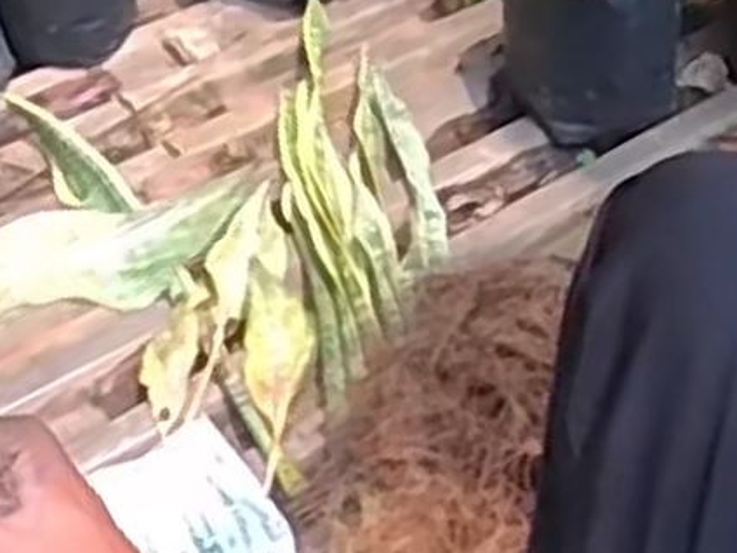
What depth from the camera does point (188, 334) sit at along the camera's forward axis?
1.03 m

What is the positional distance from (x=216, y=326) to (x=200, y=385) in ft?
0.17

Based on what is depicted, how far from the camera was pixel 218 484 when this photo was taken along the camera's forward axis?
0.90 meters

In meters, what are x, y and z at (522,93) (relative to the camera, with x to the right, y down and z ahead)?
(0.133, -0.159, 1.178)

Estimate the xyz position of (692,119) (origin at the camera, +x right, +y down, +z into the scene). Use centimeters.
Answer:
(28.9, -14.0, 120.2)

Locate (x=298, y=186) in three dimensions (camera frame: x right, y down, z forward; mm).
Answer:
(-55, -73, 1123)

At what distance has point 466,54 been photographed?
1.25 m

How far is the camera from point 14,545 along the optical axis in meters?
0.48

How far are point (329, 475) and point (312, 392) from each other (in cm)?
8.8

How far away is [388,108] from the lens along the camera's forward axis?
1204 millimetres

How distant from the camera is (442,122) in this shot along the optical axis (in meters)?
1.22

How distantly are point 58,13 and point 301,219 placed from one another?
1.042ft

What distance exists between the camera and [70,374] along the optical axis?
1.04 meters

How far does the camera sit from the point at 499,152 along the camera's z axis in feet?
3.87

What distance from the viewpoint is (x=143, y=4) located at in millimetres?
1328
